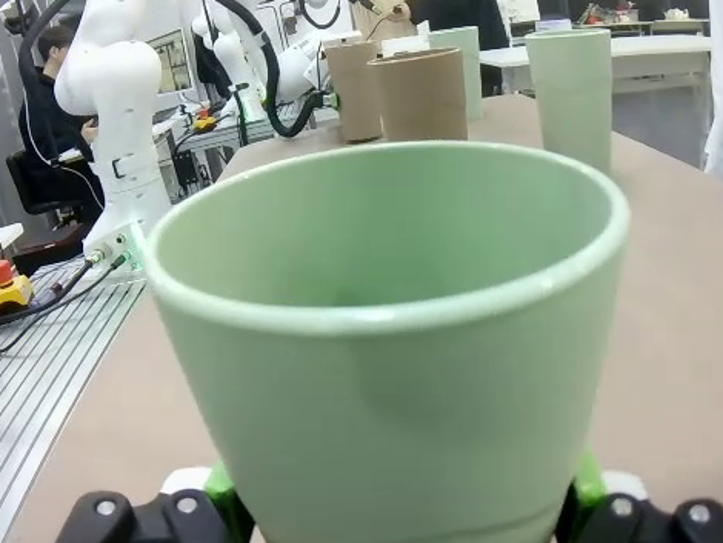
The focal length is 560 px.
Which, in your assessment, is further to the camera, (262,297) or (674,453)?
(674,453)

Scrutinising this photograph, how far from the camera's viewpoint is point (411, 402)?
0.062 m

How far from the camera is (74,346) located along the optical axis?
74.7cm

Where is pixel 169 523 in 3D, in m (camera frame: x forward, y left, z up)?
(0.091, 0.034, -0.046)

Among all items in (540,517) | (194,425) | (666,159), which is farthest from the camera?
(666,159)

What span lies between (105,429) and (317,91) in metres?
0.945

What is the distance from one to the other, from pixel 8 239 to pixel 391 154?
1.172 metres

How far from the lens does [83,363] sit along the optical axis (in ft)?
2.301

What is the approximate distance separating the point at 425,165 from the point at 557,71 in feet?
1.374

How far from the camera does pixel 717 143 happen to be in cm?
68.3

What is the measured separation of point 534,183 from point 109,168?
906mm

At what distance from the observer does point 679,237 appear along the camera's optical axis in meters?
0.378

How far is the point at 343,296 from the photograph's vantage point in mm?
128

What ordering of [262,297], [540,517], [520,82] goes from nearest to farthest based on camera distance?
1. [540,517]
2. [262,297]
3. [520,82]

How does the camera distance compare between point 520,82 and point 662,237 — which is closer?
point 662,237

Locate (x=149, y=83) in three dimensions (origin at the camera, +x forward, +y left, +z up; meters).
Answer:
(0.839, 0.345, 0.304)

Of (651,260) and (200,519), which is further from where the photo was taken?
(651,260)

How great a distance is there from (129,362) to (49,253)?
6.952 ft

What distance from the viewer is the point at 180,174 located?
2.439 metres

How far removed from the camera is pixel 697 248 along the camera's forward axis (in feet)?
1.168

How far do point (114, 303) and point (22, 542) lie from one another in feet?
2.144

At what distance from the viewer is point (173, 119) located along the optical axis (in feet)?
8.427

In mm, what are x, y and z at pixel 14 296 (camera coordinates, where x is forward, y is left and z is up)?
(879, 621, -49)
